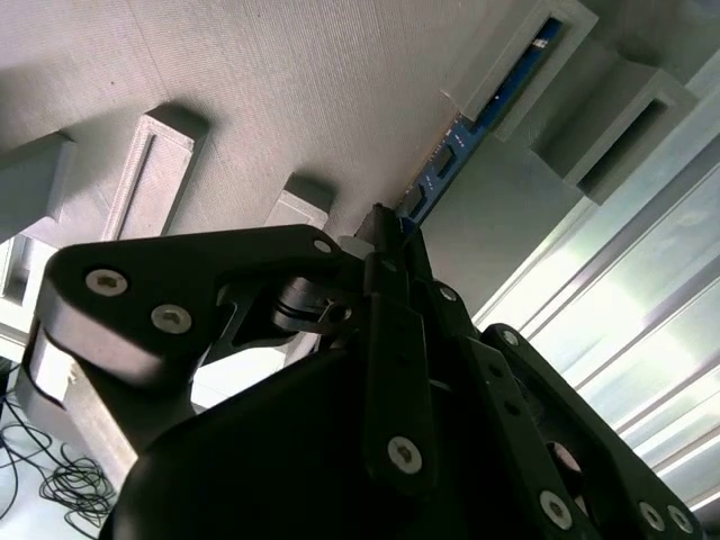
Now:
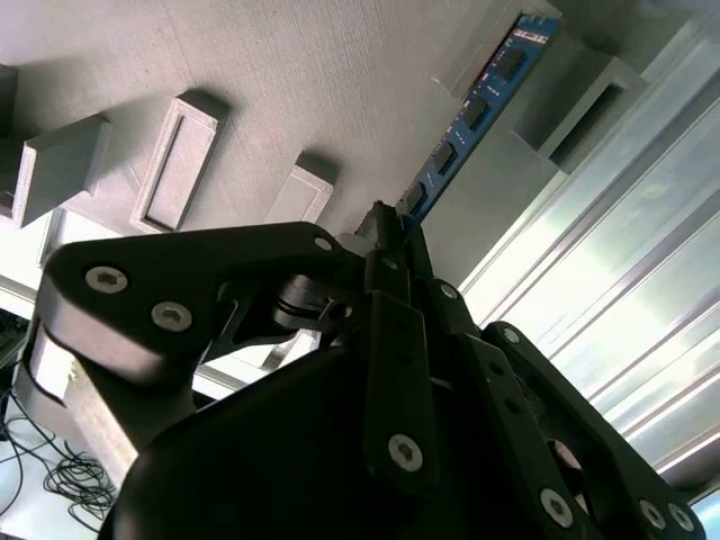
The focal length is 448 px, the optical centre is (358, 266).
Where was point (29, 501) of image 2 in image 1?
[25, 508]
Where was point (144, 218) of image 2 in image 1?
hidden
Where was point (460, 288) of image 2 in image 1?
[470, 322]
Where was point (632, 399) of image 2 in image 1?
[658, 439]
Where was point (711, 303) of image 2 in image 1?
out of view
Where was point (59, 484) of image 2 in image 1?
[54, 491]
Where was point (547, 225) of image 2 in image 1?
[569, 254]
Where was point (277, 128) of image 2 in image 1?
[263, 148]
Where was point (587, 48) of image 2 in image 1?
[622, 58]
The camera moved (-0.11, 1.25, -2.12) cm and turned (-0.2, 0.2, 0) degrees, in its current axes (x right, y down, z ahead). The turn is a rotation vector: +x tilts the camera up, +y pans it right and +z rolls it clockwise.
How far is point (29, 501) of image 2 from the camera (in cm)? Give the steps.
Same point in image 1: (25, 508)
Lens distortion: small
Corrected for the turn = (25, 508) rotated by (0.2, -0.2, 0) degrees = (23, 507)
Parallax in x = 23 - 29 = -6 px, too small to triangulate
Estimated depth: about 161.8 cm
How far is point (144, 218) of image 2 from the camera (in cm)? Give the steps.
Same point in image 1: hidden, so can't triangulate
Estimated depth: about 18.0 cm
